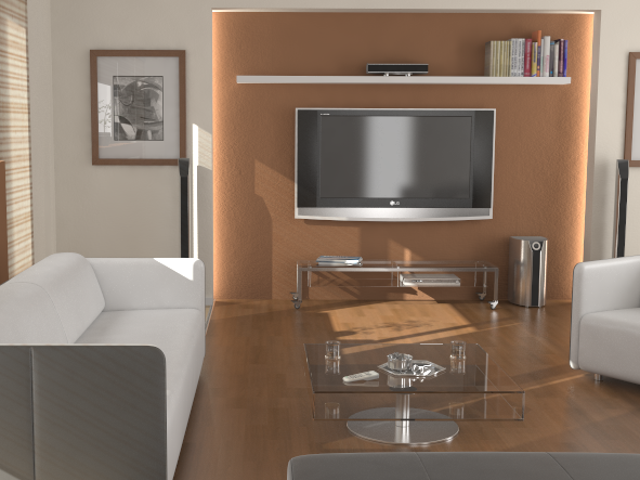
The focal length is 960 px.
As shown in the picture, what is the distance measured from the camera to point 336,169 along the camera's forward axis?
770 cm

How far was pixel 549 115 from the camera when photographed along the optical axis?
7841 mm

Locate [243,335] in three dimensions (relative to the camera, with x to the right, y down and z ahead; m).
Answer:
(-0.52, 0.65, 6.51)

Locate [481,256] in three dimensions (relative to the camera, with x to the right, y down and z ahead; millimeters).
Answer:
(1319, 134, 7945)

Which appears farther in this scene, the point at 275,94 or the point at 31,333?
the point at 275,94

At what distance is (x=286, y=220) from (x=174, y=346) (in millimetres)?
3422

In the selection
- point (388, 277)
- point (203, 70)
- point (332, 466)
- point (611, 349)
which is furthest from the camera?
point (388, 277)

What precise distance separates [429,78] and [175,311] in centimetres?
323

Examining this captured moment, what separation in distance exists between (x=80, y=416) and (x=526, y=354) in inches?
138

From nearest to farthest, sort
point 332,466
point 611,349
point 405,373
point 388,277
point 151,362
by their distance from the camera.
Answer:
point 332,466, point 151,362, point 405,373, point 611,349, point 388,277

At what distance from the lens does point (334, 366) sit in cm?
448

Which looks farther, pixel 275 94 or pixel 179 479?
pixel 275 94

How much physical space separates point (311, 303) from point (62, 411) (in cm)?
449

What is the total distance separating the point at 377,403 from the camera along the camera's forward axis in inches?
170

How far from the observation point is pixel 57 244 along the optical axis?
7.48 metres

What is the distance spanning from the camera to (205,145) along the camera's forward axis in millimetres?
7458

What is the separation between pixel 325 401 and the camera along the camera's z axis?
4334mm

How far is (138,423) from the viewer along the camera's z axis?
3303 millimetres

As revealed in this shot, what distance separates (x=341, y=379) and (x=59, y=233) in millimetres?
3926

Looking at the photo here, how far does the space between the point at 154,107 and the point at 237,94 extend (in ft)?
2.29

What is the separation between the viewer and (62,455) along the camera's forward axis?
3.30 meters

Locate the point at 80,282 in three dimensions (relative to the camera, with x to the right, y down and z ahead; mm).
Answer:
(-1250, 221, 4961)

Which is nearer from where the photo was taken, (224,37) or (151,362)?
(151,362)
